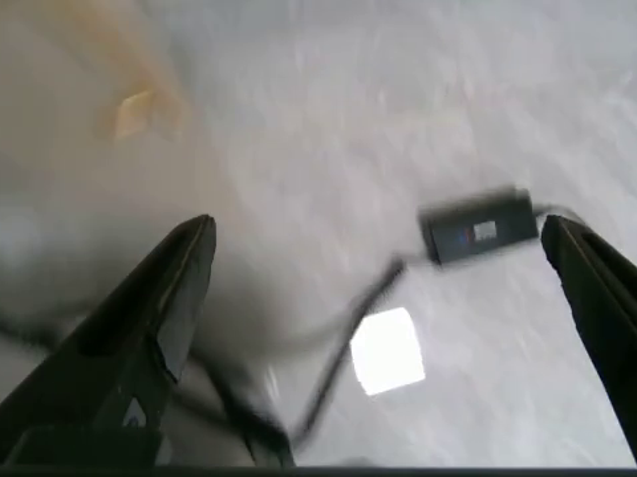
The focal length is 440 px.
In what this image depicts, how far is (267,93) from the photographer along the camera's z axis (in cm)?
78.3

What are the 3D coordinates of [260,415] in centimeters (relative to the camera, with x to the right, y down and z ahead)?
(-10.1, 31.5, 77.7)

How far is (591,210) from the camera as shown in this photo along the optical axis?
0.81m

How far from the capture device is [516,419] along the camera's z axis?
2.569 ft

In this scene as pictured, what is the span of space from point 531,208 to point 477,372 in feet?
1.06

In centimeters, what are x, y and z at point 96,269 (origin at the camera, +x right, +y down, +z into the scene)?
(-37.5, 5.3, 76.2)

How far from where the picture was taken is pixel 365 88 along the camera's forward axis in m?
0.79

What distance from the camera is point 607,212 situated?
2.659 feet

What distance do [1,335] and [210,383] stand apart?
0.35 m

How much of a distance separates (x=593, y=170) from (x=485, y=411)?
0.51 meters

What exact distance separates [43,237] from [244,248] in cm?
33.5

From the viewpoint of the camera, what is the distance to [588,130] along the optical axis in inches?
32.07

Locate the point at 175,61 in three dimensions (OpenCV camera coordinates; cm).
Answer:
(-24.9, -31.1, 77.8)

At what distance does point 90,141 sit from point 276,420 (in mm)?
585

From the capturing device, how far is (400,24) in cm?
80.0

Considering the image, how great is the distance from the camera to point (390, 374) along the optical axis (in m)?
0.78

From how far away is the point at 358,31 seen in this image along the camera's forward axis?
0.80 metres

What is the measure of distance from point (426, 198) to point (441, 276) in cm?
14.7
